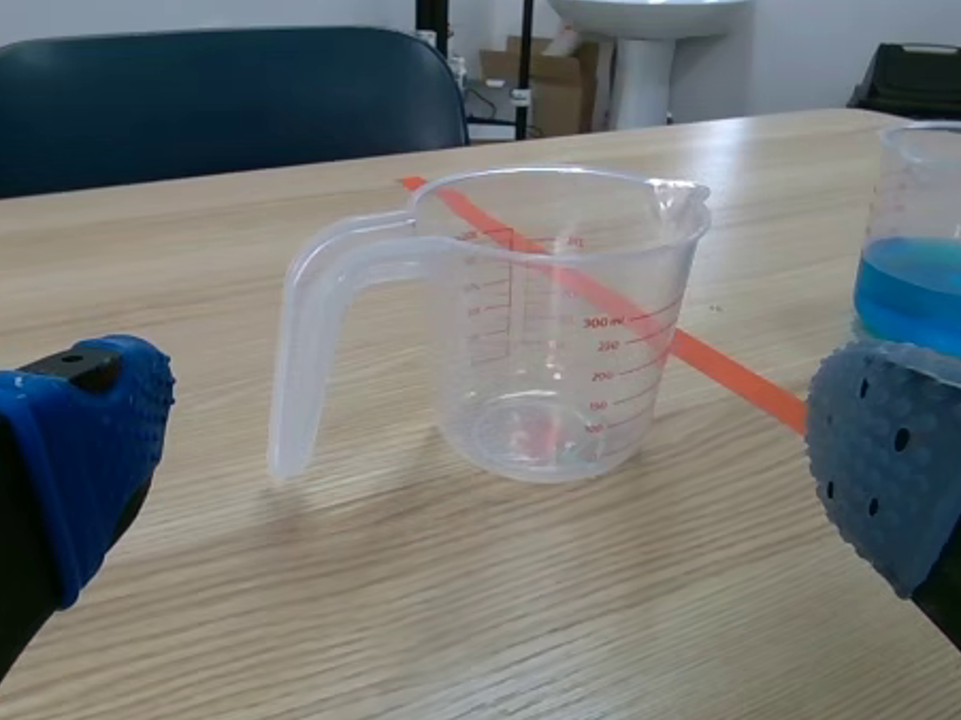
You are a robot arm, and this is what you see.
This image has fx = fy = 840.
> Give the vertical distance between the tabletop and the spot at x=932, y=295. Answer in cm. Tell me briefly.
It's 3.3 centimetres up.
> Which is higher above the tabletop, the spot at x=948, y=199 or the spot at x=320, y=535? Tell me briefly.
It's the spot at x=948, y=199.
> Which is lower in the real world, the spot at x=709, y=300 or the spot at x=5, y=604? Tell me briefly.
The spot at x=709, y=300 is lower.
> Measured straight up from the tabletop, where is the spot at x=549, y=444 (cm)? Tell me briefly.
It's 1.8 centimetres up.
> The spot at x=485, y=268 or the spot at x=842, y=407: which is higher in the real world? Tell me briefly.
The spot at x=842, y=407 is higher.
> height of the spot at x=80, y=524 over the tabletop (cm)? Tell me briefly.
Its height is 10.7 centimetres.
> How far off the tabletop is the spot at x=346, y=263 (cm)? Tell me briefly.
Its height is 7.9 centimetres.
